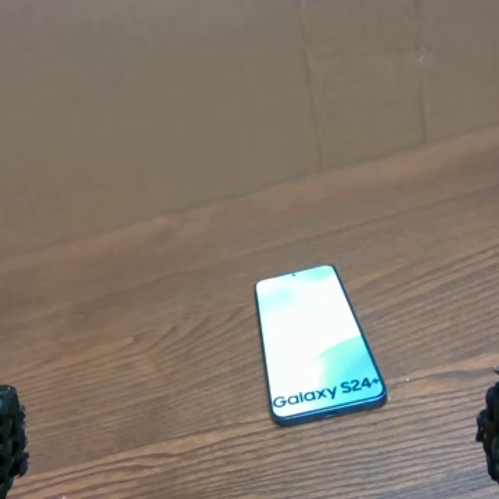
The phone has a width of 7.4 centimetres.
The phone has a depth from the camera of 30.3 centimetres.
